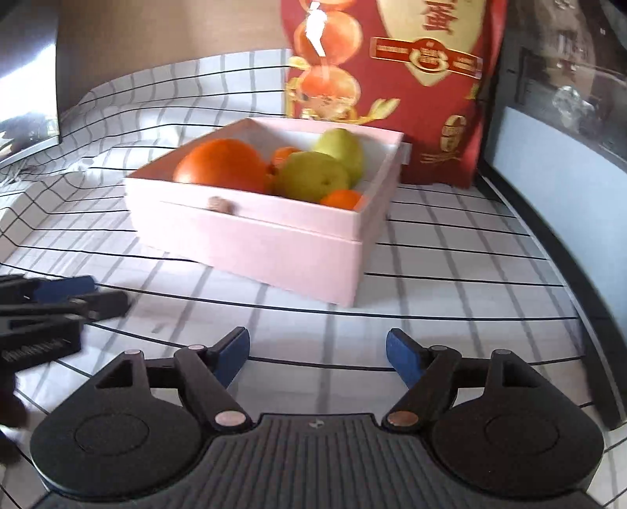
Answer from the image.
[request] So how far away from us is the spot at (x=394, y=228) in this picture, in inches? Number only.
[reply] 10.4
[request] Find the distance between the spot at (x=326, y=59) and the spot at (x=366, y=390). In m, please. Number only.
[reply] 0.328
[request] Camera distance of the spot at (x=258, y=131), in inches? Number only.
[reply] 13.4
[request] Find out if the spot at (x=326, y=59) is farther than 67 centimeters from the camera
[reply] nope
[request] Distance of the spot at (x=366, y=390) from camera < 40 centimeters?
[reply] yep
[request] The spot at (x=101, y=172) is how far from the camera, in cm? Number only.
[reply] 36.9
